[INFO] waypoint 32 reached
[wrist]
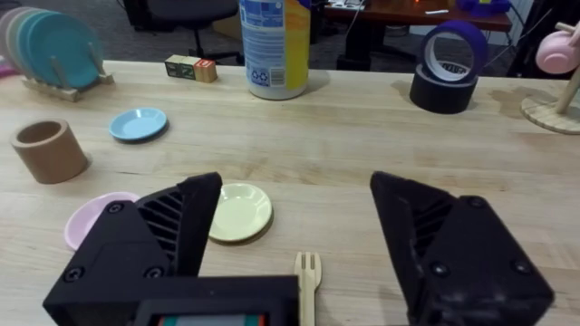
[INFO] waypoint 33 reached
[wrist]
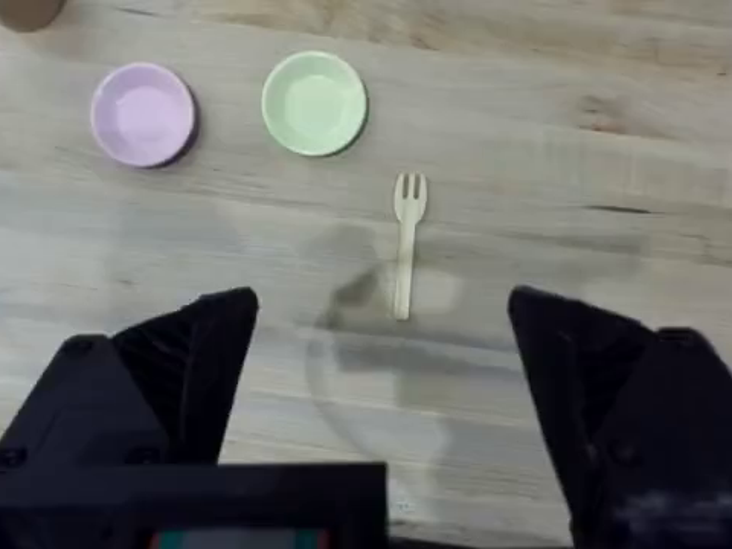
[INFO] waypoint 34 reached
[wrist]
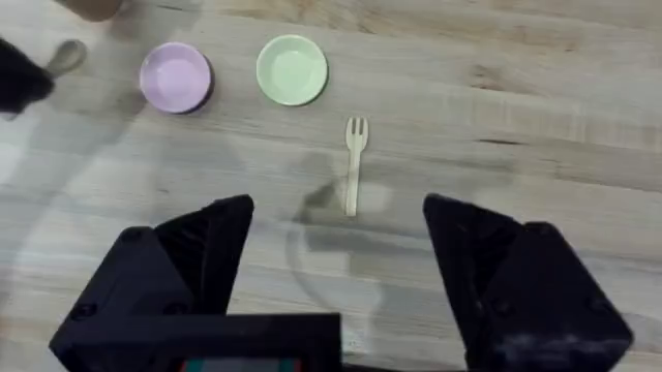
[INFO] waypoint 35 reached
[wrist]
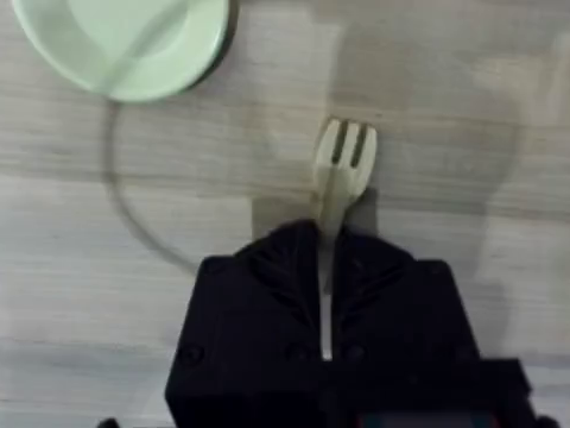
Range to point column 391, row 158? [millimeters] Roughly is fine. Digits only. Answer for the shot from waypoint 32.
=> 438
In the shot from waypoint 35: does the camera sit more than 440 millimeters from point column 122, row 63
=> No
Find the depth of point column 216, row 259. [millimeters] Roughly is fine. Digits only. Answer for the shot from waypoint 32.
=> 323
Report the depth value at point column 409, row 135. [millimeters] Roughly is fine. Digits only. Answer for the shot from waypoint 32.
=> 477
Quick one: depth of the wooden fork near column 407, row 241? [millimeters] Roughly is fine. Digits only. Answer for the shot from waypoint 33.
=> 429
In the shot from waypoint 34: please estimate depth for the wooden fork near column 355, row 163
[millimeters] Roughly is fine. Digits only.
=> 430
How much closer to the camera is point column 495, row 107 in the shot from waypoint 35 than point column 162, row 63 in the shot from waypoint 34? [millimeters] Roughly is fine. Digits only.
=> 250
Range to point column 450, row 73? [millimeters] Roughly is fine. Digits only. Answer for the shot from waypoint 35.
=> 175
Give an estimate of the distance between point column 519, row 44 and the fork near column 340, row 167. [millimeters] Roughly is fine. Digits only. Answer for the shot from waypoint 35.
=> 89
